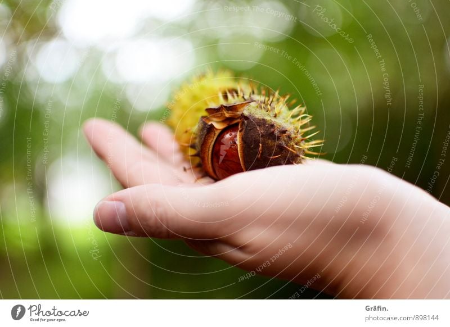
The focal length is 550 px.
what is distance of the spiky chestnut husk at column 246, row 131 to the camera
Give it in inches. ~9.1 in.
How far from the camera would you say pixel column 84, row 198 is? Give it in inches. ~11.5 in.
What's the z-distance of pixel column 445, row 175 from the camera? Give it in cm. ~29.2 cm.
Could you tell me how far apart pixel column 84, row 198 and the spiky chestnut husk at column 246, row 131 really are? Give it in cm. ~10.9 cm.
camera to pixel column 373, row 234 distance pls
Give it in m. ~0.245 m.
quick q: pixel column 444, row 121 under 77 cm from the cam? Yes.
